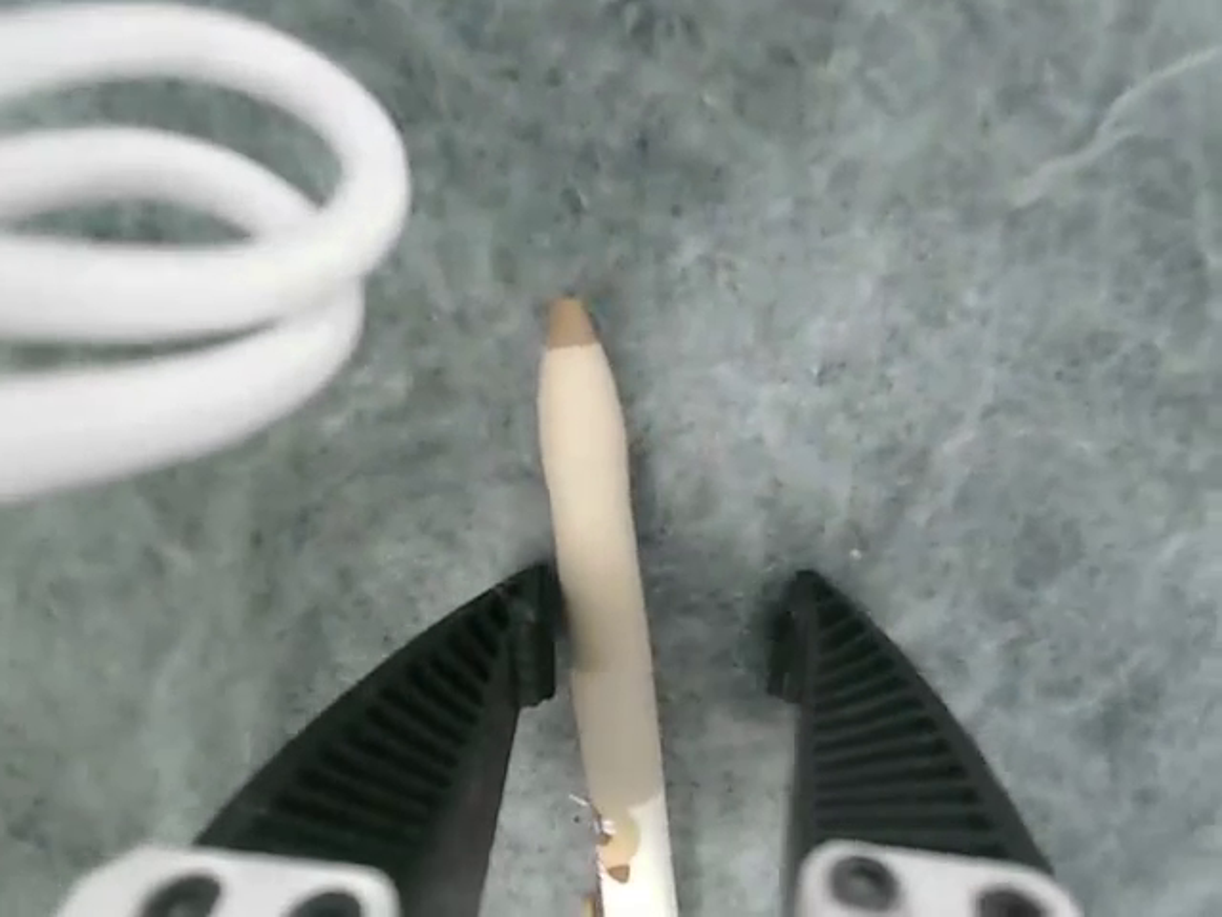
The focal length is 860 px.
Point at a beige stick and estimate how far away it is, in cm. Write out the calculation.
Location: (592, 518)
Edge pixels: (568, 612), (644, 603)
Span in the image = sqrt((644 - 568)^2 + (612 - 603)^2) = 77 px
True span: about 1.0 cm
Distance from the camera = focal length * true span / span in the image = 860 * 1.0 / 77 = 11.2 cm
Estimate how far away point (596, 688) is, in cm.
11.5
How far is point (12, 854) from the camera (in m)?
0.12
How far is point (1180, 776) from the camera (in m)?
0.13
